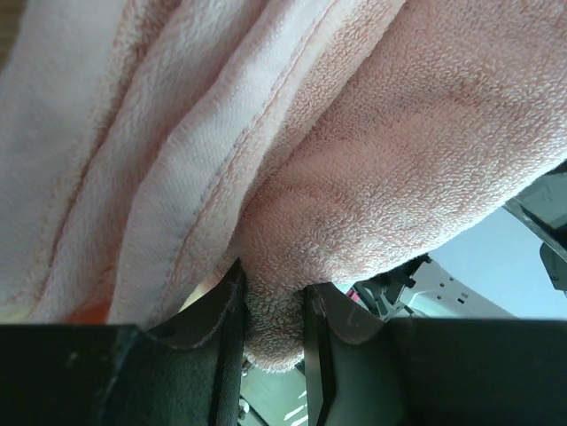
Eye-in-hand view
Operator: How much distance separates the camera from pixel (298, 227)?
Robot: It's 0.114 m away.
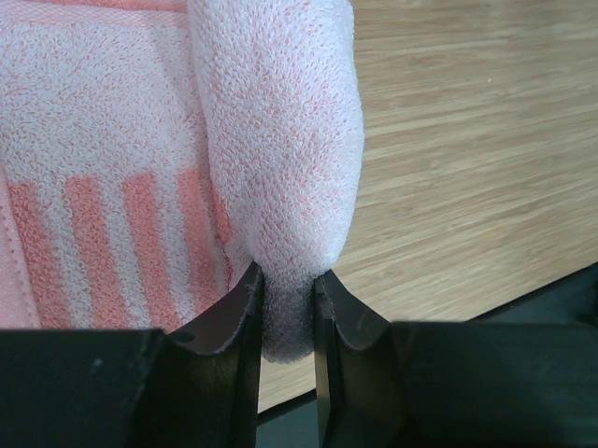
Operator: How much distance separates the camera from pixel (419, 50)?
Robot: It's 0.180 m away.
